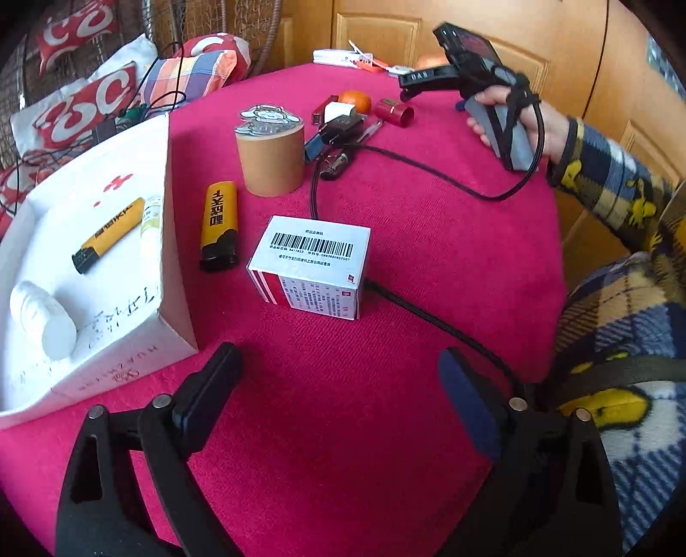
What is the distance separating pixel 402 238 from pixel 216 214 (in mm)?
122

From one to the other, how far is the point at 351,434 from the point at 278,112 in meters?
0.196

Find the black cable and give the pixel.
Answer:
[429,318]

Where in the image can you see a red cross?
[114,184]

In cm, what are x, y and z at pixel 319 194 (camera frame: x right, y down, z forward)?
(-1.5, -6.3, 18.7)

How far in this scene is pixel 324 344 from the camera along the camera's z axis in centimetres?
12.2

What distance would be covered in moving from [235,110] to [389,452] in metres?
0.415

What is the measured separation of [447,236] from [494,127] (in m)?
0.180

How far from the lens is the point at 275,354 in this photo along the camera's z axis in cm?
11.7

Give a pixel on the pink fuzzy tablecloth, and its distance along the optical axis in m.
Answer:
(343,449), 0.094 m

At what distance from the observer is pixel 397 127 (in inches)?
10.61

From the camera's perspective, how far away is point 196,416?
6.5 cm

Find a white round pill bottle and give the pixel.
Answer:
(43, 318)

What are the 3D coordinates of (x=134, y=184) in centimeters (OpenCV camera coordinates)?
(-20.7, -9.7, 19.4)

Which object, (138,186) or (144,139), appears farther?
(144,139)

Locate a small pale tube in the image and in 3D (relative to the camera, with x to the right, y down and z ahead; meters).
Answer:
(151, 221), at (-0.123, -0.039, 0.137)

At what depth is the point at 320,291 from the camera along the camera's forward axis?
11.1 cm

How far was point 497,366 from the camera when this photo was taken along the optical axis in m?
0.117

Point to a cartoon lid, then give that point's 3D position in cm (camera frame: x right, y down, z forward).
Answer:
[269,124], at (-4.6, -10.2, 14.6)

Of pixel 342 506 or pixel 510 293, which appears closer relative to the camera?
pixel 342 506

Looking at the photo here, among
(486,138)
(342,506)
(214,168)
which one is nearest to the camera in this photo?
(342,506)

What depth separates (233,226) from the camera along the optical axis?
152 millimetres

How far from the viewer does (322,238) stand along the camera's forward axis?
0.380 ft
